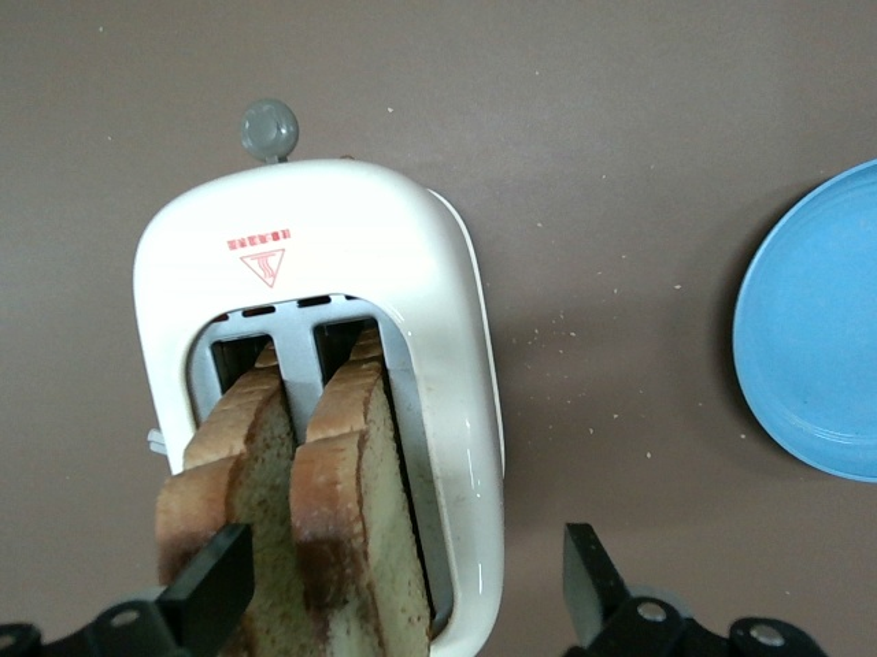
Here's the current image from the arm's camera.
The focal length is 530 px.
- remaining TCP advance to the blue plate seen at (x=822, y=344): 173 mm.
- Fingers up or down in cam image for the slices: Up.
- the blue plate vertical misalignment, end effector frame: Up: 41 mm.
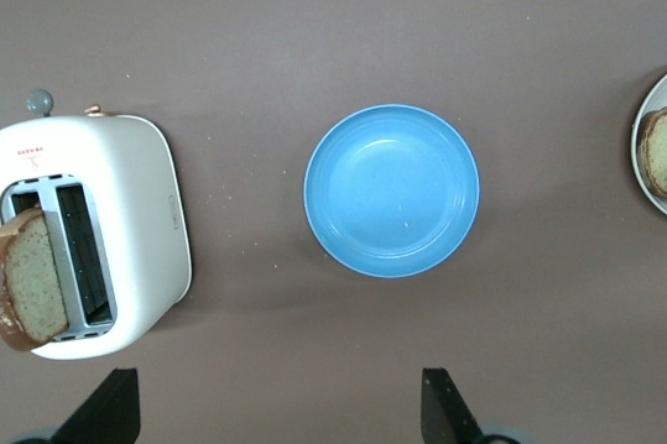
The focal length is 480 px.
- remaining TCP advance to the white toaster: 306 mm.
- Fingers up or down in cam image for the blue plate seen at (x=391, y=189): Up.
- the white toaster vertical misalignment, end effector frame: Up: 52 mm.
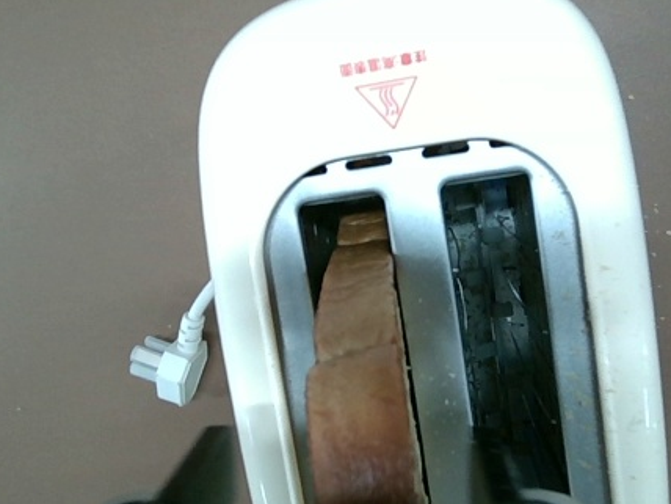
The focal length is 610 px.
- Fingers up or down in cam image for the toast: Up.
